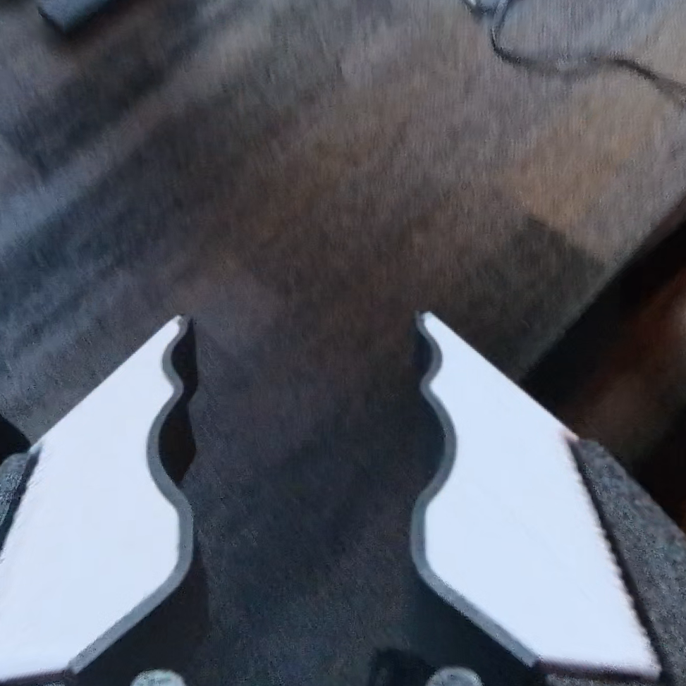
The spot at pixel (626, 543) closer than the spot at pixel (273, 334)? yes
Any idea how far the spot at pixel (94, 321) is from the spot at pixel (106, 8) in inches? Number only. 24.2
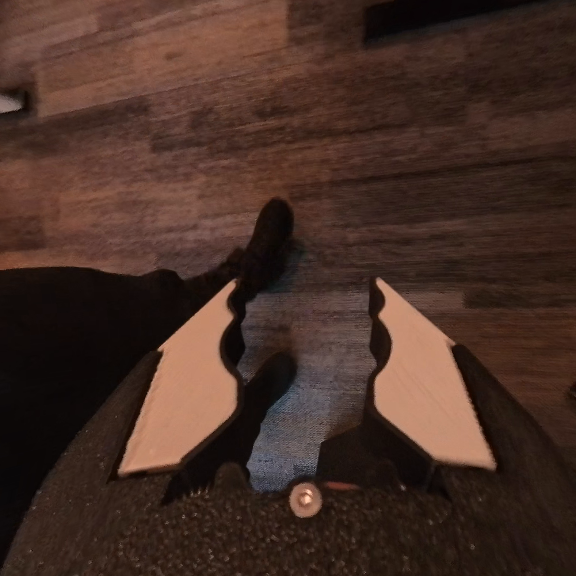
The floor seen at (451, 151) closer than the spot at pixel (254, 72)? yes
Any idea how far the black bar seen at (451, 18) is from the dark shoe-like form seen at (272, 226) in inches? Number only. 28.4
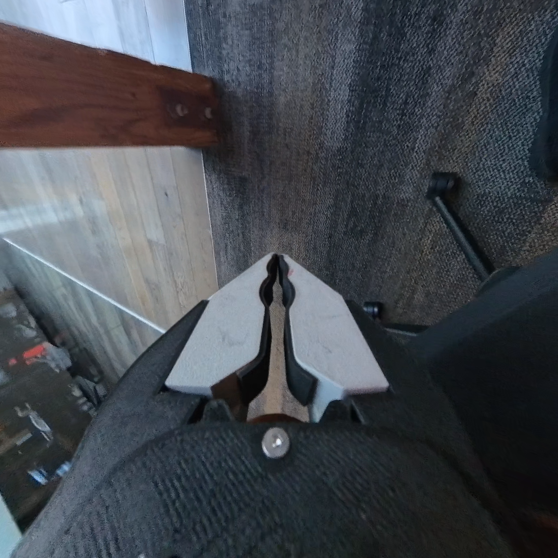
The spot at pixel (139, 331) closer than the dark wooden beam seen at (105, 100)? no
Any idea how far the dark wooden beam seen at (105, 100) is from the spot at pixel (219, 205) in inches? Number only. 17.9
